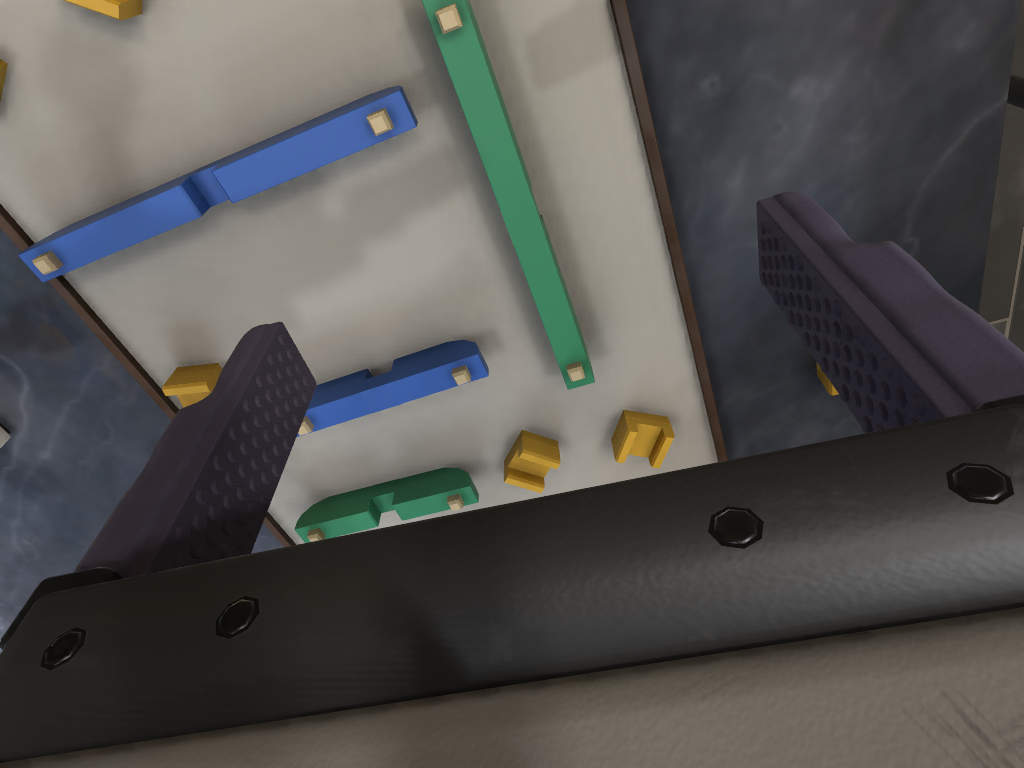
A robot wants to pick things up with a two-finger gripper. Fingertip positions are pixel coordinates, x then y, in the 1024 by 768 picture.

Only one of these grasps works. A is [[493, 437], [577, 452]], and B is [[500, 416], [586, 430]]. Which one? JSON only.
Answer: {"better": "A", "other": "slips"}

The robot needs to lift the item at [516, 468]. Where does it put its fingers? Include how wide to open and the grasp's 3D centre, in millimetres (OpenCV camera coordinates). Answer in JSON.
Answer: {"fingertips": [[496, 444], [565, 464]], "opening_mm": 49, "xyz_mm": [13, 46, 418]}

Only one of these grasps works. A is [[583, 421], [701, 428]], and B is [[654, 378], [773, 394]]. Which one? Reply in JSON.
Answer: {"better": "A", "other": "misses"}

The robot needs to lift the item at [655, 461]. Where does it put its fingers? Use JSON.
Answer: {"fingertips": [[600, 426], [677, 439]]}

